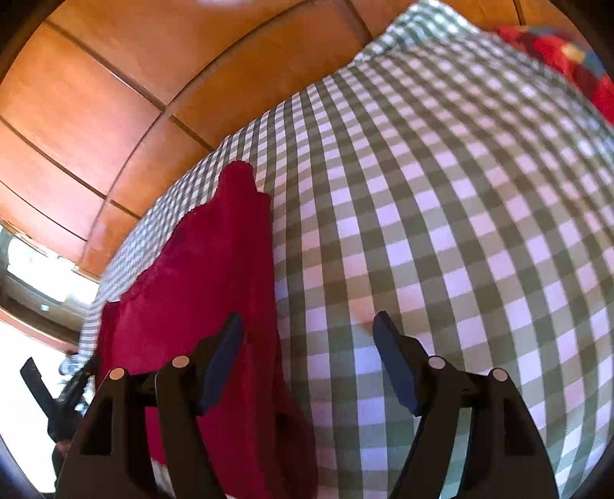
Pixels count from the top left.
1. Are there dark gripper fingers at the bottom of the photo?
Yes, dark gripper fingers reach in from the bottom edge.
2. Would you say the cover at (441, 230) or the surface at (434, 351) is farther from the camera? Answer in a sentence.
Between the cover at (441, 230) and the surface at (434, 351), the more distant from the lens is the cover at (441, 230).
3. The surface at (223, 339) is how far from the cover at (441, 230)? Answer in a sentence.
A straight line from the cover at (441, 230) to the surface at (223, 339) would be 5.0 inches long.
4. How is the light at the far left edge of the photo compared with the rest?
Much brighter, nearly washed out
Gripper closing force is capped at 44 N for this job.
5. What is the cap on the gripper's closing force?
The closing force is capped at 44 N.
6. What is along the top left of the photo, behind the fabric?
It is a brown, wood-like surface divided into panels by dark lines.
